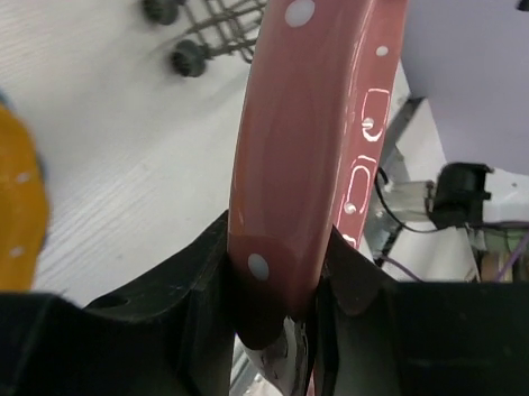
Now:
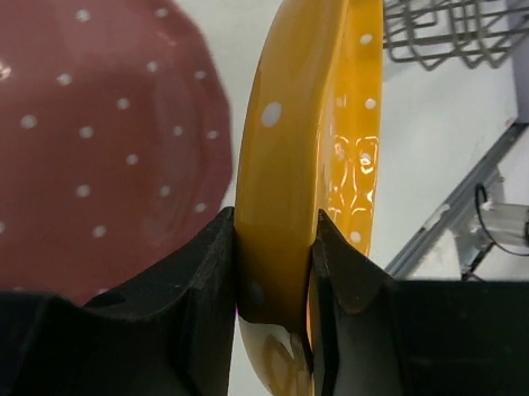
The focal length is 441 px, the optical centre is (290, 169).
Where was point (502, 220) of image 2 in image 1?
[404, 199]
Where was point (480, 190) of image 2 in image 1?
[379, 173]
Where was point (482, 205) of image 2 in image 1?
[383, 188]
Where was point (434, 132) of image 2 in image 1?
hidden
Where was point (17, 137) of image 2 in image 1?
out of view
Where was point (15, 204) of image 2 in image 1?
out of view
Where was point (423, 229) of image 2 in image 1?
hidden
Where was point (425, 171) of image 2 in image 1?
hidden
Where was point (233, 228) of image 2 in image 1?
on the gripper
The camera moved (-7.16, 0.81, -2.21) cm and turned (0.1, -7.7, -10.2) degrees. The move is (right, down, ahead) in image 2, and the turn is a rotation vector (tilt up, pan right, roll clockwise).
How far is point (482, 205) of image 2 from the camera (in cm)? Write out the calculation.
Same point in image 1: (383, 188)
Lens distortion: small
With the camera's turn undone = (383, 188) rotated by (-0.1, 7.7, 10.2) degrees = (442, 212)
Shift in x = 442 - 482 = -40 px
Pixels from centre = 442 - 290 = 152 px
Depth = (focal length * move right - pixels from centre * move ahead) / shift = (441 * (-7.16) - 152 * (-2.21)) / (-40) = (-3157.56 - (-335.92)) / (-40) = -2821.64 / (-40) = 70.5 cm
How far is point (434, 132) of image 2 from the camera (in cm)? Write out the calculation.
Same point in image 1: hidden, so can't triangulate
Depth: about 60.5 cm
